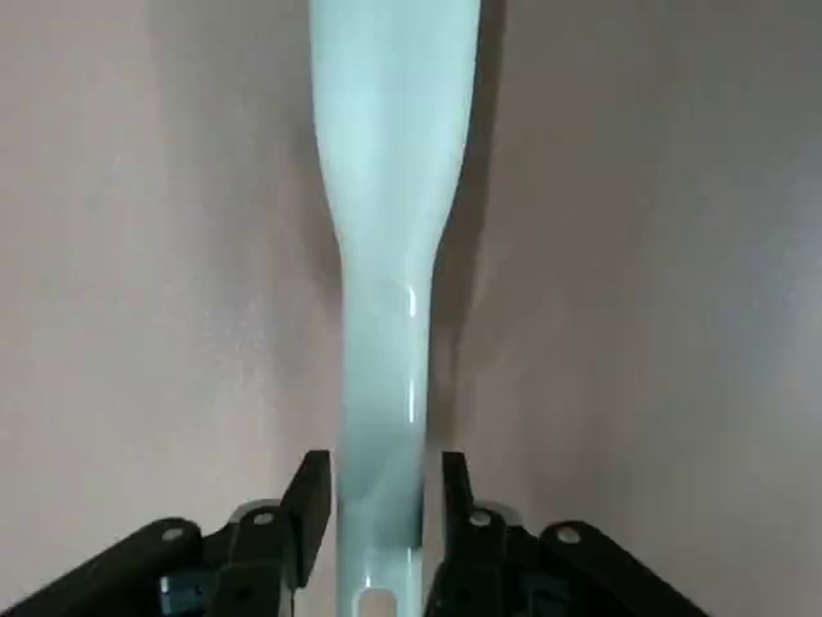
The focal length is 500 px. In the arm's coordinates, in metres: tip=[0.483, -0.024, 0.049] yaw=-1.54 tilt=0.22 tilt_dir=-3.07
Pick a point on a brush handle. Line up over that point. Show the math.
Brush handle: pixel (392, 61)
Spot straight below the gripper: (386, 477)
Error right in the image ≈ 0.006 m
Error up in the image ≈ 0.117 m
Image right, in the arm's axes = (cos(yaw), sin(yaw)) = (cos(-1.54), sin(-1.54)) = (0.031, -1.000)
Image up, in the arm's axes = (-sin(yaw), cos(yaw)) = (1.000, 0.031)
Move = error right × image right + error up × image up = 0.006 × (0.031, -1.000) + 0.117 × (1.000, 0.031) = (0.117, -0.002) m
New position = tip + move = (0.483, -0.024) + (0.117, -0.002) = (0.600, -0.026) m
Length of the move = √(0.117² + (-0.002)²) = 0.117 m
Already lined up (within 0.02 m)? 0.117 ≥ 0.02, so no
